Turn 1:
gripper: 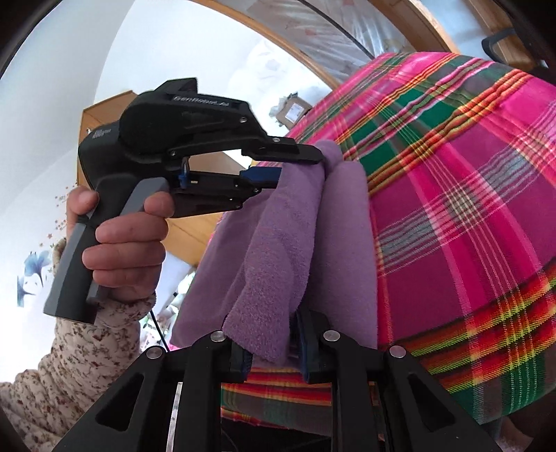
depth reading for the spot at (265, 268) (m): 0.100
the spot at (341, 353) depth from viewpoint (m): 0.069
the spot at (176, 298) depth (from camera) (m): 1.410
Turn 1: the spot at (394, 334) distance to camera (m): 0.085
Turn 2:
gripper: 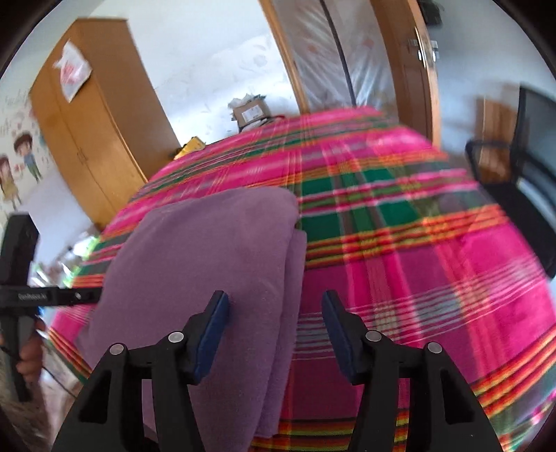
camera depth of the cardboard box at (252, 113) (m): 1.195
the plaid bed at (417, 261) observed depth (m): 0.140
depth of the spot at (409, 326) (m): 0.109
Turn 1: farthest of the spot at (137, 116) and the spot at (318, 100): spot at (318, 100)
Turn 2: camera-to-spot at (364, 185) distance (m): 0.231
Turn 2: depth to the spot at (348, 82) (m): 1.298
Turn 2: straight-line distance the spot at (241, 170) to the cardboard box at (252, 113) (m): 1.061
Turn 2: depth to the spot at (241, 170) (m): 0.380
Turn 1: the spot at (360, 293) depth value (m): 0.101
